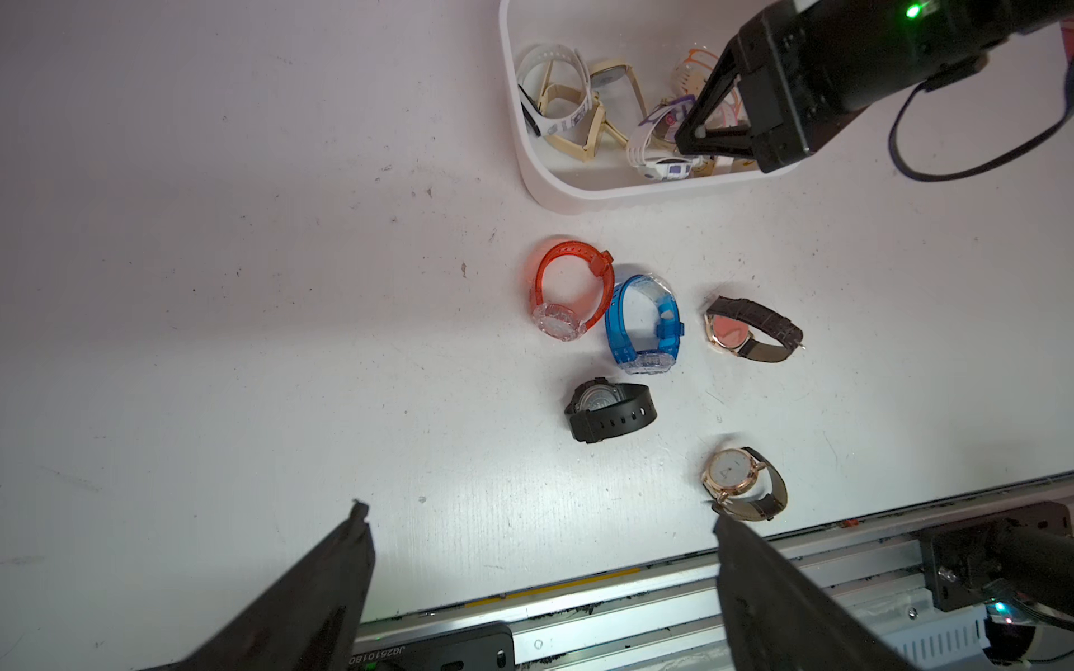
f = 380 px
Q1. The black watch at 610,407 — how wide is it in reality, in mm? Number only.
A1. 60

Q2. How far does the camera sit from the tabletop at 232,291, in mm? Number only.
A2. 262

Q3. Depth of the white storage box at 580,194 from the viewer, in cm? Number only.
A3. 25.8

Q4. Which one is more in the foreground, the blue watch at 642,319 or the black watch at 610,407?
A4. black watch

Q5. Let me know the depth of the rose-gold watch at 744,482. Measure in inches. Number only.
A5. 11.5

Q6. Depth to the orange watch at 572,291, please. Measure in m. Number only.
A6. 0.314

